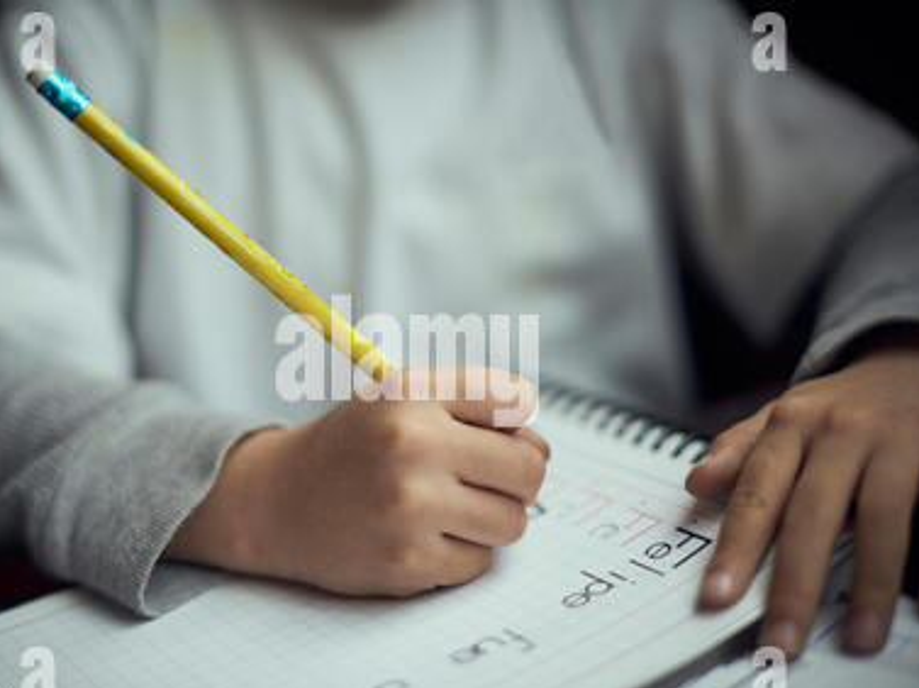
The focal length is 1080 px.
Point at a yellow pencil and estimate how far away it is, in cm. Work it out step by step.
Position in the image: (208, 218)
Opposite edges: (32, 71), (393, 369)
Span in pixels = √((393 - 32)² + (369 - 71)²) = 468 px
Real span ≈ 11.4 cm
Distance from the camera = focal length × real span / span in pixels = 1080 × 11.4 / 468 = 26.3 cm
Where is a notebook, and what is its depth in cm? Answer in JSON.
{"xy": [376, 647], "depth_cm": 24.6}
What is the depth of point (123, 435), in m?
0.300
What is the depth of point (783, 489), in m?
0.256
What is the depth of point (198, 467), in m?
0.285
